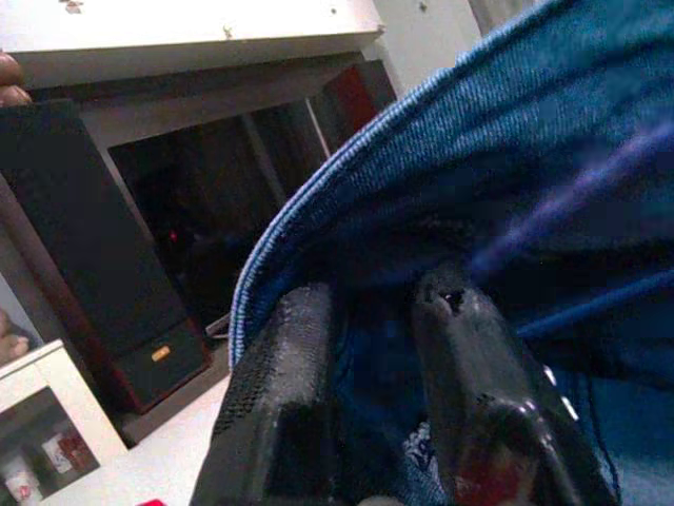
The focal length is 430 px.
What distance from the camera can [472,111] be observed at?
0.239 feet

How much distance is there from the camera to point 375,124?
0.069 meters

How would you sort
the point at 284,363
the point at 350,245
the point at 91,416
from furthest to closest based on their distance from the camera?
1. the point at 91,416
2. the point at 350,245
3. the point at 284,363

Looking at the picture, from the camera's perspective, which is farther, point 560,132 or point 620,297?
point 620,297

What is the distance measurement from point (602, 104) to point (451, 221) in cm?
3.7

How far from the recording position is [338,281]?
0.096m

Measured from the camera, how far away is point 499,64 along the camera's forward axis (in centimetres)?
6.9

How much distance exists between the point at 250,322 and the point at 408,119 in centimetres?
4.6

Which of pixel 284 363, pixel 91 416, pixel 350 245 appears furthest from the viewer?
pixel 91 416

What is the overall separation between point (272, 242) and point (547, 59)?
57 mm

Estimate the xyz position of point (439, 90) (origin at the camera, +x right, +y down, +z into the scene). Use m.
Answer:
(0.017, -0.027, 0.069)

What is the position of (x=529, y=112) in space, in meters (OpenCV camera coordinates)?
(0.035, -0.027, 0.077)

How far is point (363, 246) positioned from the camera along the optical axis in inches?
3.66

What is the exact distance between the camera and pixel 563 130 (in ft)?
0.266

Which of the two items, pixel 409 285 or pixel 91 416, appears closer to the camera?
pixel 409 285

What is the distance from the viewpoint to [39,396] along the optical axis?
3.164 feet

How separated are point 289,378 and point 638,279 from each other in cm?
10.0

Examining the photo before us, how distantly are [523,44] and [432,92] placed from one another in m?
0.017

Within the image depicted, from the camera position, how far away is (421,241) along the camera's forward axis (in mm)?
95

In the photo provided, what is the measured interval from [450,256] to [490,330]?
31 mm

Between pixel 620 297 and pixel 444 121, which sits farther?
pixel 620 297

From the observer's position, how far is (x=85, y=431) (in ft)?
3.245

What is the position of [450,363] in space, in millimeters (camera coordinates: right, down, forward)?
(18, 17, 67)
